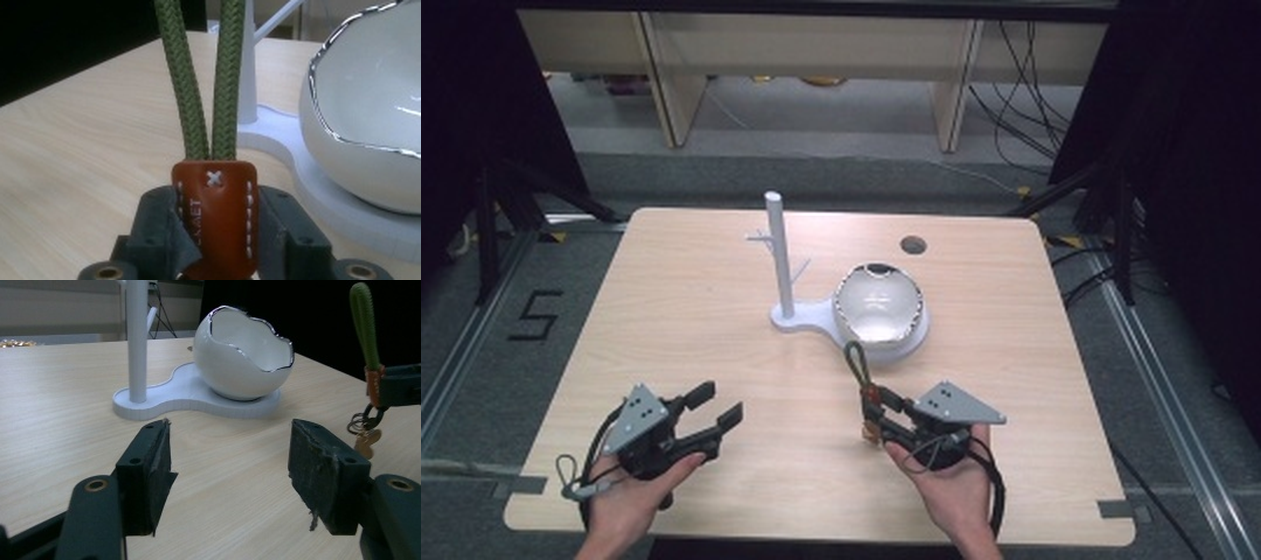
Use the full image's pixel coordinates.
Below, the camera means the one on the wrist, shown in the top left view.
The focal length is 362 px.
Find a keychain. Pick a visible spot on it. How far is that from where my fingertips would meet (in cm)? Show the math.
Where the fingertips would meet: pixel (210, 213), depth ~ 11.2 cm
Keychain: pixel (214, 217), depth ~ 8.4 cm
Ahead = object depth - fingertip depth = 8.4 - 11.2 = -2.8 cm
Right of the fingertips ~ -0.1 cm
Down from the fingertips ~ -0.1 cm
Distance = sqrt(ahead**2 + right**2 + down**2) = sqrt((-2.8)**2 + (-0.1)**2 + (-0.1)**2) = 2.8 cm
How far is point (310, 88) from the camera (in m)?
0.200
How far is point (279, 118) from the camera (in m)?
0.324
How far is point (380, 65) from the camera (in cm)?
23.4
